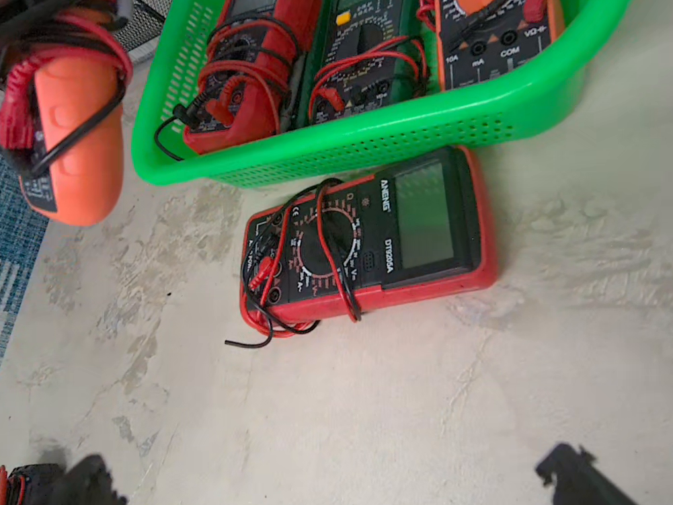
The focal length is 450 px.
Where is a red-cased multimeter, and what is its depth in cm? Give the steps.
Pixel: (407, 220)
Edge pixels: (350, 181), (375, 309)
Size in the image = √((375 - 350)² + (309 - 181)²) = 130 px
Real size ≈ 8.5 cm
Depth = focal length × real size / size in the image = 450 × 8.5 / 130 = 29.4 cm
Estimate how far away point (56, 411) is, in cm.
51.0
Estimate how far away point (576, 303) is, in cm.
24.9
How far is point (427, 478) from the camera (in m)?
0.263
